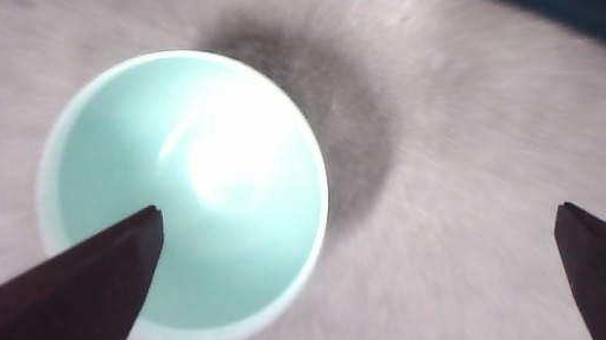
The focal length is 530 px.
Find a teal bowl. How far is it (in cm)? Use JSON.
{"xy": [189, 133], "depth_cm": 25.4}
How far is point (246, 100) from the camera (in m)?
0.252
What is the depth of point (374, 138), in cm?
26.3
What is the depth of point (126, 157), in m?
0.240
